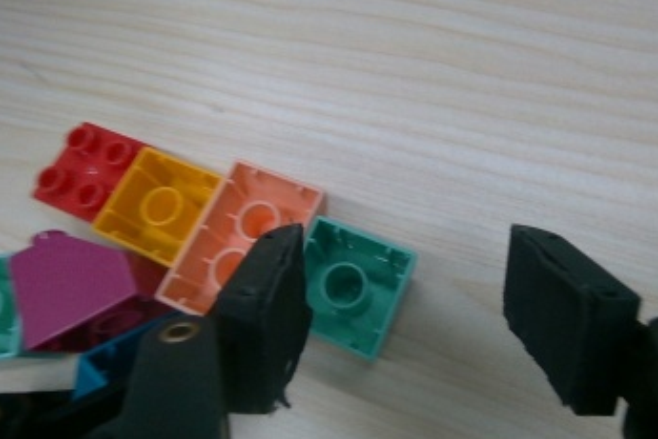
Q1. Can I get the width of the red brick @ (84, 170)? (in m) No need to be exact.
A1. 0.03

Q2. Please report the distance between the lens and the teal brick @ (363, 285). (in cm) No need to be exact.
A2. 12

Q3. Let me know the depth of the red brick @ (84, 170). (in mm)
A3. 139

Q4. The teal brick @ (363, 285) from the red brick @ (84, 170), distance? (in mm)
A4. 103

